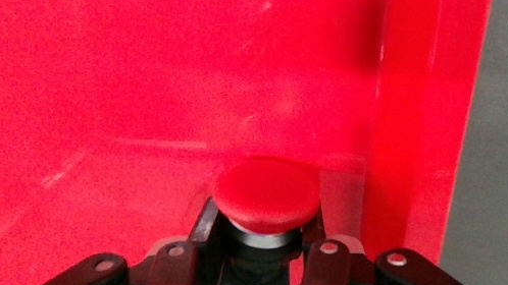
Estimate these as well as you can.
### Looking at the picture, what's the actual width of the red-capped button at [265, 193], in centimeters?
About 3.8cm, judging by the image.

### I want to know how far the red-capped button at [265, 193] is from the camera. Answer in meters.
About 0.138m.

